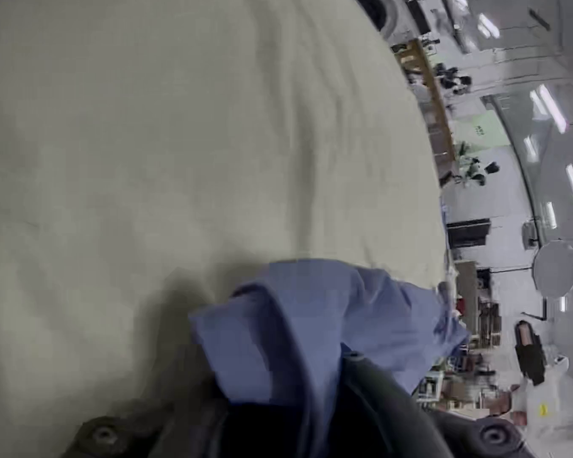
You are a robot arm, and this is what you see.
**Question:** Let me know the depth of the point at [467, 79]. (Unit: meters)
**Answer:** 2.89 metres

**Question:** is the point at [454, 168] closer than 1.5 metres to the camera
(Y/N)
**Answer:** N

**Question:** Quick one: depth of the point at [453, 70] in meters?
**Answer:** 3.60 metres

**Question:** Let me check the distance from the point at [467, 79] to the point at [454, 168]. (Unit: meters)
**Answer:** 1.70 metres

